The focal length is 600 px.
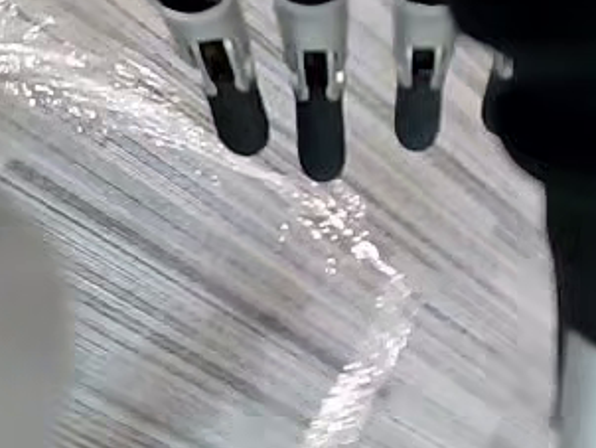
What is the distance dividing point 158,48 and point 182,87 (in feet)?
0.134

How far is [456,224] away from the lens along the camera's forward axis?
2.343ft

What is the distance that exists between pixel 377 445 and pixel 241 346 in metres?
0.195

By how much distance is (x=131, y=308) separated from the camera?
58.2 centimetres

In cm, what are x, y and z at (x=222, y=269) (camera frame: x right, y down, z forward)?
(-7.3, 4.6, 61.4)

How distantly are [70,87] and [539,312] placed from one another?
58.8 cm

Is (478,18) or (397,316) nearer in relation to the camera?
(478,18)

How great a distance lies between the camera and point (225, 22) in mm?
149

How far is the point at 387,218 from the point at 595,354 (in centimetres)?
61.4

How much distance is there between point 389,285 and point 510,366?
201 mm

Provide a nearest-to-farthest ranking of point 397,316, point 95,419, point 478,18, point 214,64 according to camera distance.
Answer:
point 478,18
point 214,64
point 95,419
point 397,316

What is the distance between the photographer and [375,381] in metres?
0.660

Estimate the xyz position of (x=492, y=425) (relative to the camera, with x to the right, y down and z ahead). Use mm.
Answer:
(242, 249, 705)

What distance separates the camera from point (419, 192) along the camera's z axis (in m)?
0.701

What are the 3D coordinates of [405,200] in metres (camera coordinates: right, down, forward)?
(0.127, -0.028, 0.693)

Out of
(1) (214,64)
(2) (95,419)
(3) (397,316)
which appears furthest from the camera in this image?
(3) (397,316)

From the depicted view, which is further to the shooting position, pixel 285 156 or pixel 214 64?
pixel 285 156

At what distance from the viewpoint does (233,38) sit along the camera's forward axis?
15.6 centimetres

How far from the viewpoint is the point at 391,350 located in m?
0.669

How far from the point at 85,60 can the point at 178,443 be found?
36.5 centimetres

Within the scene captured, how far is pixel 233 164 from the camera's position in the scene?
2.066 feet

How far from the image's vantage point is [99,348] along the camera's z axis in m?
0.569

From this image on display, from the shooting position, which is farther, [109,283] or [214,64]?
[109,283]
